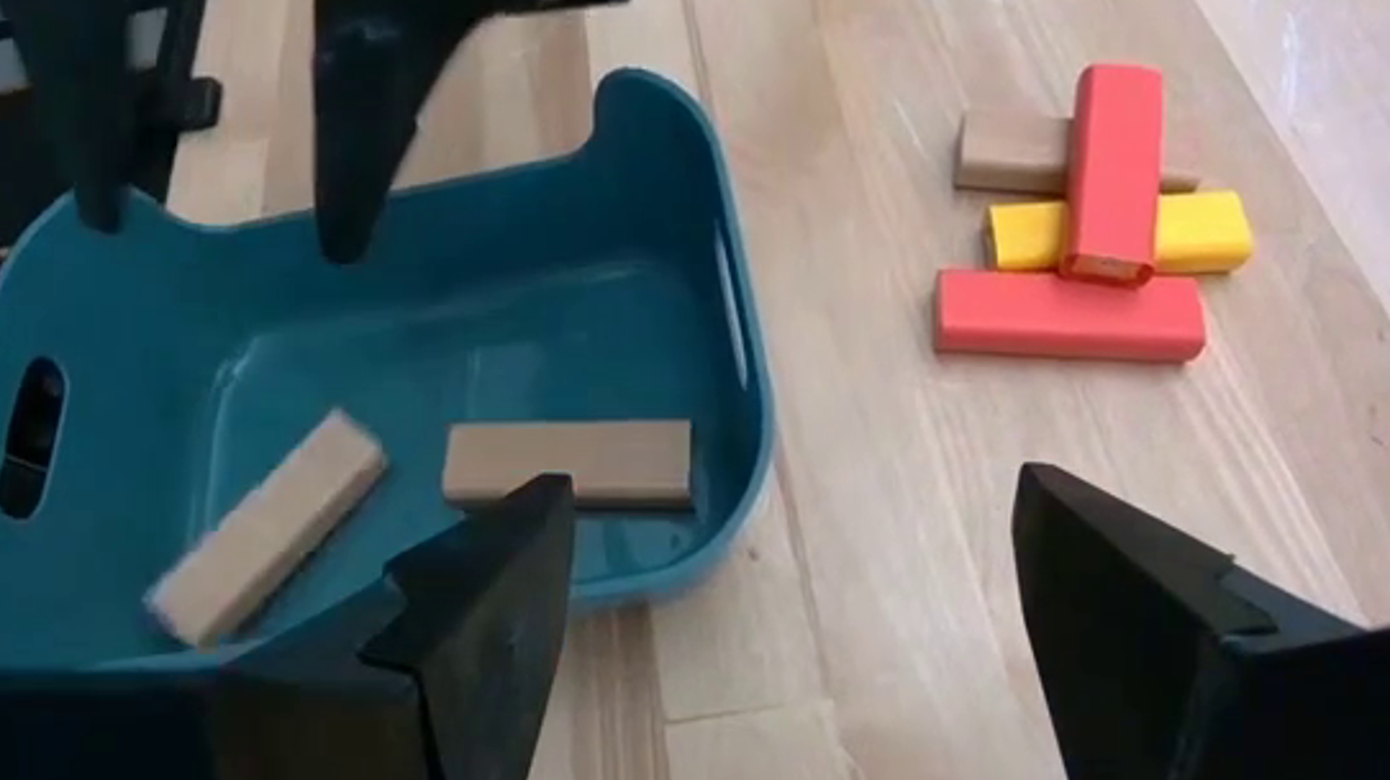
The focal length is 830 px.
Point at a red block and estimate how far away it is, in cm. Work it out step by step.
Location: (1116, 129)
Edges: (1070, 171), (1157, 178)
Size in pixels = √((1157 - 1070)² + (178 - 171)²) = 87 px
Real size ≈ 2.5 cm
Depth = focal length · real size / size in pixels = 830 · 2.5 / 87 = 23.9 cm
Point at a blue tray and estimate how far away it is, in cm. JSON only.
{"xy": [547, 304], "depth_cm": 29.0}
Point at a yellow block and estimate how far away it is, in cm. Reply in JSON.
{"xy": [1201, 239], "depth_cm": 25.2}
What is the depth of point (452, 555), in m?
0.083
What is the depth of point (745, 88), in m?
0.324
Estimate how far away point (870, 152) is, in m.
0.302
